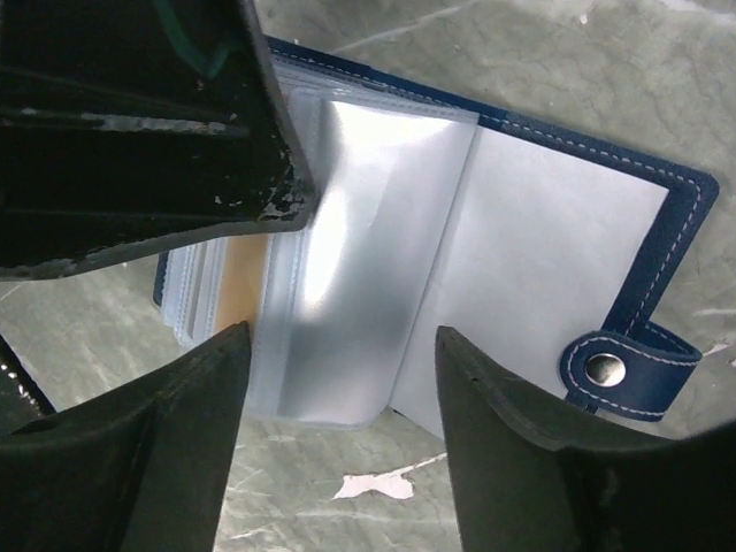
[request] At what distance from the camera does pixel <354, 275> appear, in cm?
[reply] 14.2
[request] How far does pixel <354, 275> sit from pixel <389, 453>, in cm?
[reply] 8.5
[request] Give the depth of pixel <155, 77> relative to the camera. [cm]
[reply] 8.0
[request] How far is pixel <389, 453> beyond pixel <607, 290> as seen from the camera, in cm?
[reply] 5.6
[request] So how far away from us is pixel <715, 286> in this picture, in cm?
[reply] 14.9
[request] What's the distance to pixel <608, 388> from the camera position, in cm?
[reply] 13.2
